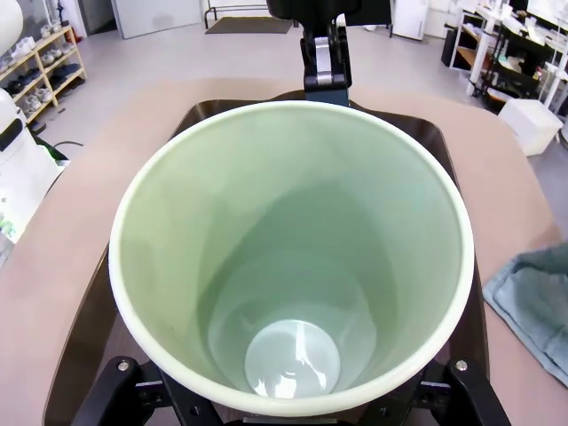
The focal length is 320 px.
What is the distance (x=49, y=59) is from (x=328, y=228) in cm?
307.1

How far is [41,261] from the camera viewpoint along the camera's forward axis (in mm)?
253

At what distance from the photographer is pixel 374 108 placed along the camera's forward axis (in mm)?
394

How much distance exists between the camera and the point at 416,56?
258.3cm

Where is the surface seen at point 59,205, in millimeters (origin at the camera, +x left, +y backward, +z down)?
(260, -300, -17)

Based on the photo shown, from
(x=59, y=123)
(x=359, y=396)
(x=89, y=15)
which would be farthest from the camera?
(x=89, y=15)

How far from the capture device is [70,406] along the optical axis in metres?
0.16

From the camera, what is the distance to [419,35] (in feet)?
9.34

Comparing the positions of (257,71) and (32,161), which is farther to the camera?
(257,71)

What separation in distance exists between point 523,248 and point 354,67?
2.48 meters

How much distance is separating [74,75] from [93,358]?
3.17m

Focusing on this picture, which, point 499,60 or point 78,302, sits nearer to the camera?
point 78,302

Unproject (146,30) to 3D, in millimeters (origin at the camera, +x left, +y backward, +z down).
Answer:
(1702, -3142, -2284)

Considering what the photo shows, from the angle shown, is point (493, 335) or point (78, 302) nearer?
point (493, 335)

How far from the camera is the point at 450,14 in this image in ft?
8.85

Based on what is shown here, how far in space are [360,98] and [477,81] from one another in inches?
94.60

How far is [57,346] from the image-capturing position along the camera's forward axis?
20.1 centimetres

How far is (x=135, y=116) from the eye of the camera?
40.3cm

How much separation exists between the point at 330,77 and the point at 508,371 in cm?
25.4

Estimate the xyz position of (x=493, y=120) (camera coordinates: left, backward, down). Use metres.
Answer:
(-0.306, -0.397, -0.150)

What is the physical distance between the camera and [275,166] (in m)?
0.12

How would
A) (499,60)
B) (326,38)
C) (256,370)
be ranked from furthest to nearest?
(499,60) > (326,38) > (256,370)

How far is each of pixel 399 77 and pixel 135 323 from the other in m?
2.65
